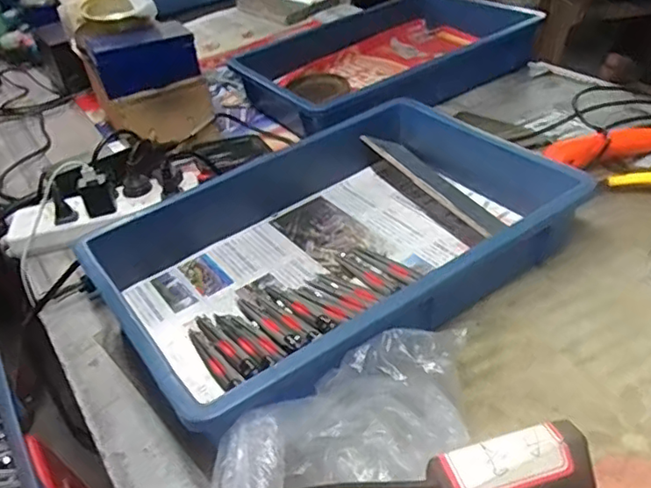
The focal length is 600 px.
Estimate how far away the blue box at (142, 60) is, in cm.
83.7
